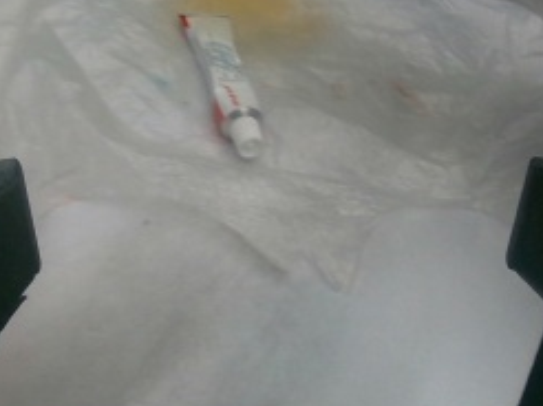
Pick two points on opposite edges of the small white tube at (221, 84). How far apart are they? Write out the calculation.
Actual size ≈ 2.1 cm
Endpoints: (207, 89), (243, 77)
Size in the image = sqrt((243 - 207)^2 + (89 - 77)^2) = 38 px
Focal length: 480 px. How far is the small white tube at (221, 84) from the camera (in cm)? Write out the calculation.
Distance from the camera = focal length * actual size / size in the image = 480 * 2.1 / 38 = 26.5 cm
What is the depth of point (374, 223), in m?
0.227
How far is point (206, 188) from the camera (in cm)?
22.5
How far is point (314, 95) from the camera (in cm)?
28.0
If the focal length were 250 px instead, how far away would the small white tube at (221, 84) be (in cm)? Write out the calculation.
Distance from the camera = focal length * actual size / size in the image = 250 * 2.1 / 38 = 13.8 cm
